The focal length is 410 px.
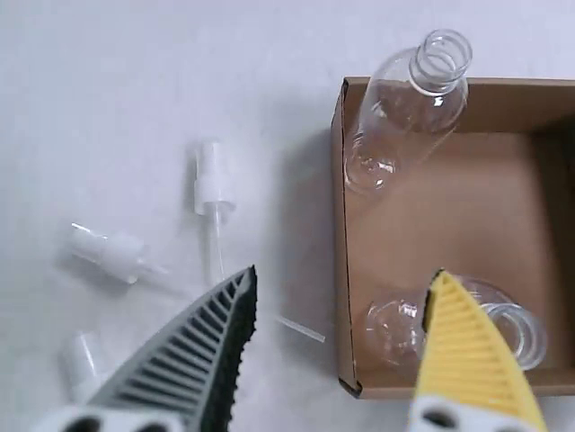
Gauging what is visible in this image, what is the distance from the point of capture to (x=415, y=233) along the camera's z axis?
231mm

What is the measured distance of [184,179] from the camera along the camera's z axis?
0.752 feet

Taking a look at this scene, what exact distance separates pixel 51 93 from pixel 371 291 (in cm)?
21.2

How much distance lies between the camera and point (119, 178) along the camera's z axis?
0.746 feet

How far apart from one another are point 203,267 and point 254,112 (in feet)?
0.312

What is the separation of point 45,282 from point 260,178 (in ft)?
0.414

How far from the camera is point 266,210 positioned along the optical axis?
22.9 cm

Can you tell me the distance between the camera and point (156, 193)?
22.7cm

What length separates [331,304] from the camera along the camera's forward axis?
22.2 cm

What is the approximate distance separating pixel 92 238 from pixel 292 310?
11.4cm

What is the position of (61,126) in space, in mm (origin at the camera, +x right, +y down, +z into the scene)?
(-123, -49, 231)

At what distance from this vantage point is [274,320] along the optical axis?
0.714 ft

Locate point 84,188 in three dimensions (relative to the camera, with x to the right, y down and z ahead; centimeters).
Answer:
(-10.8, -1.4, 22.6)

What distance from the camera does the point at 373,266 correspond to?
0.739ft

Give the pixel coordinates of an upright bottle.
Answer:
(405, 118)
